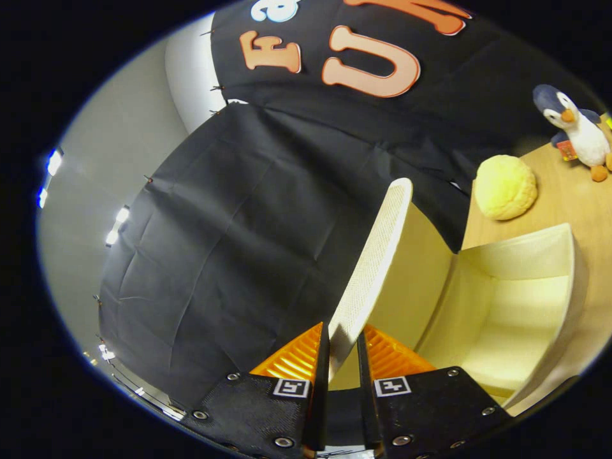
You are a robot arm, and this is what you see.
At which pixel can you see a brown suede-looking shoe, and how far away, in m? I can't answer that: there isn't a brown suede-looking shoe in the photo.
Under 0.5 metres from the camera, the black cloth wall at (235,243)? no
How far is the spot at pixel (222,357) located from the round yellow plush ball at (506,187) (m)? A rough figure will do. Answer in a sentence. Measured in 3D, the distance from the spot at pixel (222,357) to the round yellow plush ball at (506,187) is 1.09 metres.
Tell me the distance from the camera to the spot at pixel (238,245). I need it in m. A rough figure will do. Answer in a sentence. Measured from the camera, the spot at pixel (238,245) is 0.79 metres away.
